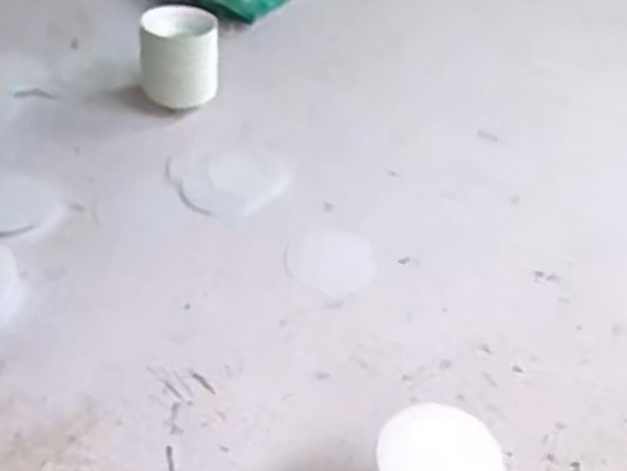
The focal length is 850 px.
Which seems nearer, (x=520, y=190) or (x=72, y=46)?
(x=520, y=190)

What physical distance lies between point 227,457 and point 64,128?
1.045 ft

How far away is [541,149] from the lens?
0.706 metres

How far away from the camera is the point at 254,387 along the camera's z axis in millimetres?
494

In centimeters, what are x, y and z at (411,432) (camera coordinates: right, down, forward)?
(4.7, 9.4, 39.8)

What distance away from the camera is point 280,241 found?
58.8 cm

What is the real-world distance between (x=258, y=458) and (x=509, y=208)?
0.290m

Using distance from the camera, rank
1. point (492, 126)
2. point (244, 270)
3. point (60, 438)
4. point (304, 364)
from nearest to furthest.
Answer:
point (60, 438) < point (304, 364) < point (244, 270) < point (492, 126)

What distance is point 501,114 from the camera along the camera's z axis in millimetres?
749

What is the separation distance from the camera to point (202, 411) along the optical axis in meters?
0.481

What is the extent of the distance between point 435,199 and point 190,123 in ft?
0.660

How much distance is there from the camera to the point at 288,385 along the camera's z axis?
497 mm

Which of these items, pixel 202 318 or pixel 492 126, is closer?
pixel 202 318

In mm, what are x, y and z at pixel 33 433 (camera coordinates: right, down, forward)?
(-152, 107, 457)

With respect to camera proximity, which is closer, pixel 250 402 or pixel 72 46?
pixel 250 402

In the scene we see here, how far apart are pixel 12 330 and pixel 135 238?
0.349ft

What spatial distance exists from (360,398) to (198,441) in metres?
0.097

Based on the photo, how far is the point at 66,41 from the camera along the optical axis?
0.750m

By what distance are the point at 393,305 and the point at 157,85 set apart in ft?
0.888

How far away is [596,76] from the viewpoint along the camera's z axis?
80.1cm

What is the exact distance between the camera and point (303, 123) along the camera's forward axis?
69.2 cm

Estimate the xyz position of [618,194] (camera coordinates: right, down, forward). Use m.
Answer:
(0.238, -0.032, 0.656)

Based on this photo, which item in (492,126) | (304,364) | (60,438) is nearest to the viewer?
(60,438)
